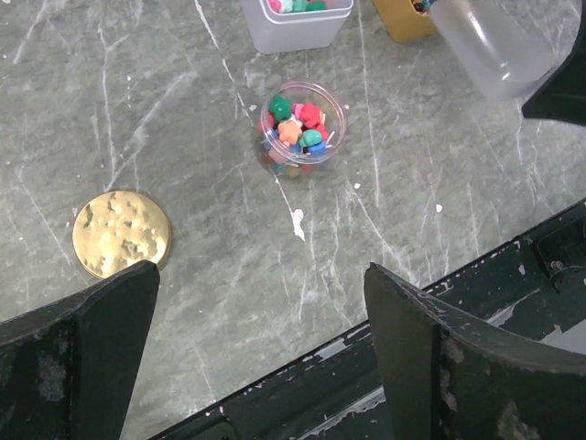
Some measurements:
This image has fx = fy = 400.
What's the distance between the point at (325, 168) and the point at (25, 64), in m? Roughly 0.31 metres in a straight line.
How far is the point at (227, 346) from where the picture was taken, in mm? About 368 millimetres.
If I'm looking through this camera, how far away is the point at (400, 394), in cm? It's 11 centimetres away.
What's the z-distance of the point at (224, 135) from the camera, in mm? It's 408 millimetres away.
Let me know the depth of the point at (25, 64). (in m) The camera is 0.36 metres from the point at (25, 64).
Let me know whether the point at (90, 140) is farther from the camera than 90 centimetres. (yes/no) no
